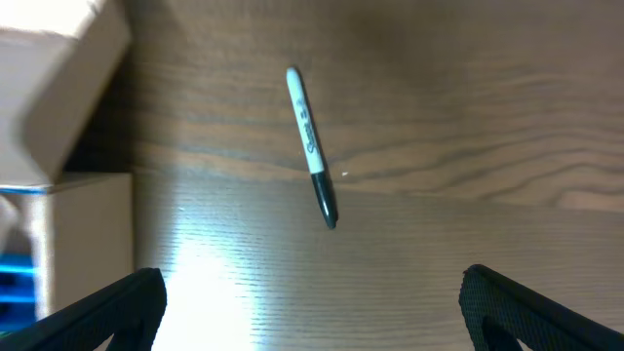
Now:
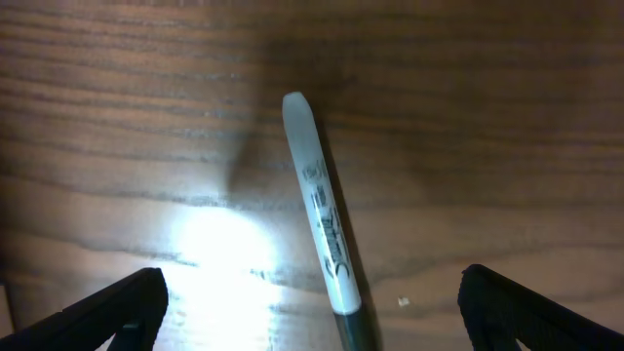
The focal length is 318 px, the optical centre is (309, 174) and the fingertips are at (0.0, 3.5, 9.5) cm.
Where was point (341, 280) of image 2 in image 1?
[315, 154]
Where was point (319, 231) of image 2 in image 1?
[303, 130]
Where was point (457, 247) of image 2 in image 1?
[371, 143]
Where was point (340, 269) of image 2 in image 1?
[314, 149]
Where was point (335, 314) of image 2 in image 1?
[311, 174]
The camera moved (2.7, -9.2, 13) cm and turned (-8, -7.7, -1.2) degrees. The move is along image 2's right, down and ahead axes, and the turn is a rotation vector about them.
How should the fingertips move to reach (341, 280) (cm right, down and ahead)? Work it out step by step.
Match in image 1: (315, 154)
Lens distortion: small
Without the rotation = (315, 154) rotated by (8, 7.7, 1.2) degrees = (360, 109)
Disparity in y = 109 - 280 = -171 px
Pixels from centre = 109 - 174 = -65 px
Depth = (focal length · move down - pixels from centre · move ahead) / disparity = (318 · (-9.2) - (-65) · 13) / (-171) = (-2925.6 - (-845)) / (-171) = -2080.6 / (-171) = 12.2 cm
Right of the camera = (x - centre x) · depth / focal length = (341 - 309) · 12.2 / 318 = 1.2 cm
Down from the camera = (y - centre y) · depth / focal length = (280 - 174) · 12.2 / 318 = 4.1 cm
From the fingertips = (right, down, depth) - fingertips = (1.2, 4.1, 12.2) - (0.0, 3.5, 9.5) = (1.2, 0.6, 2.7) cm
Would closing now pinch that exact spot? no
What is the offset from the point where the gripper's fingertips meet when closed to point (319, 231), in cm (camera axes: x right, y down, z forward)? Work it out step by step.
Match in image 1: (303, 130)
Lens distortion: small
Without the rotation = (303, 130) rotated by (8, 7.7, 1.2) degrees = (348, 83)
Disparity in y = 83 - 231 = -148 px
Pixels from centre = 83 - 174 = -91 px
Depth = (focal length · move down - pixels from centre · move ahead) / disparity = (318 · (-9.2) - (-91) · 13) / (-148) = (-2925.6 - (-1183)) / (-148) = -1742.6 / (-148) = 11.8 cm
Right of the camera = (x - centre x) · depth / focal length = (319 - 309) · 11.8 / 318 = 0.4 cm
Down from the camera = (y - centre y) · depth / focal length = (231 - 174) · 11.8 / 318 = 2.1 cm
From the fingertips = (right, down, depth) - fingertips = (0.4, 2.1, 11.8) - (0.0, 3.5, 9.5) = (0.4, -1.4, 2.3) cm
Would closing now pinch that exact spot? no
